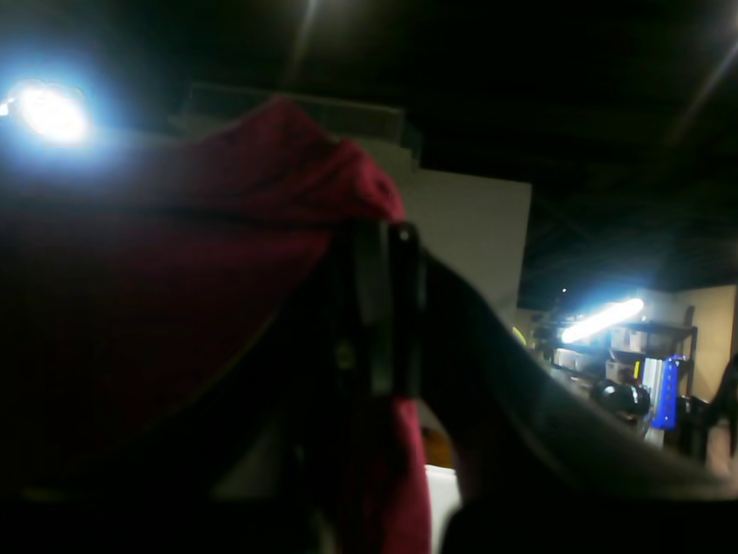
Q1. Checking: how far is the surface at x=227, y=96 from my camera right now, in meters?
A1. I'd say 2.57 m.

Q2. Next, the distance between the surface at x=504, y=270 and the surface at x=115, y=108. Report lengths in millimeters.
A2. My estimate is 2591 mm.

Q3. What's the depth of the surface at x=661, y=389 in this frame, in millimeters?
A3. Somewhere near 1511 mm.

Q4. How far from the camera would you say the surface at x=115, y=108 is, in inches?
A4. The depth is 103 in.

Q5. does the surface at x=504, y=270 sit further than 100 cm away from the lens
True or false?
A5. True

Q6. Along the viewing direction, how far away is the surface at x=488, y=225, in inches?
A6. That's 108 in.

